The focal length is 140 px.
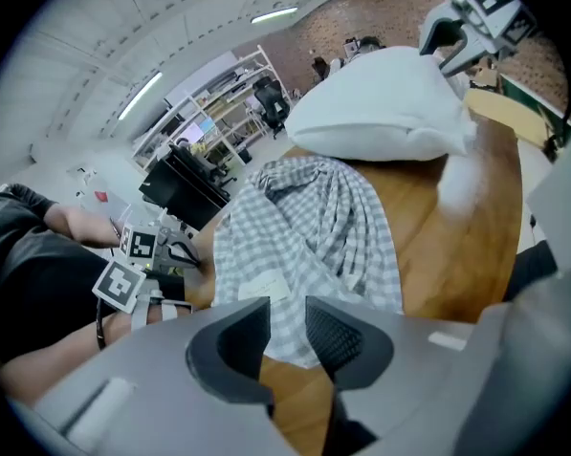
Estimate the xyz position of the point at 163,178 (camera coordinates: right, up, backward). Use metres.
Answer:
(-0.999, 0.409, -0.940)

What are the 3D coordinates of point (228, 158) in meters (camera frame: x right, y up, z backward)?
(-1.169, 1.432, -2.685)

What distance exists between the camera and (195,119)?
91.79 inches

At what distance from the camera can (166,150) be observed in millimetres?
1448

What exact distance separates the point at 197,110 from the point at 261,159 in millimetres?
1860

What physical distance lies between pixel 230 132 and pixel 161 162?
95.71 inches

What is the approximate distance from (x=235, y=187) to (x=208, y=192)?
759 millimetres

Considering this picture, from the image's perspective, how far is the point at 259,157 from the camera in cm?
240.0

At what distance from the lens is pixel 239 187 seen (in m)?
2.100

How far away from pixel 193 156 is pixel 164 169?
1.018 m

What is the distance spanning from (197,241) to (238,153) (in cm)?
249.0

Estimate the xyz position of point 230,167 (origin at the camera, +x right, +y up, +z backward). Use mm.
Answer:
(-1139, 1266, -2806)

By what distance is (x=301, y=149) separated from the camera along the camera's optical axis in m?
0.423

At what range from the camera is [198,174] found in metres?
1.377

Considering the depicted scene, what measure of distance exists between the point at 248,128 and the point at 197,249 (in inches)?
144.48

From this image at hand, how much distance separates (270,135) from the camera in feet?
9.360

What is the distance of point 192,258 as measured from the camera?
33.2cm

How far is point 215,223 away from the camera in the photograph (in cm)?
41.3
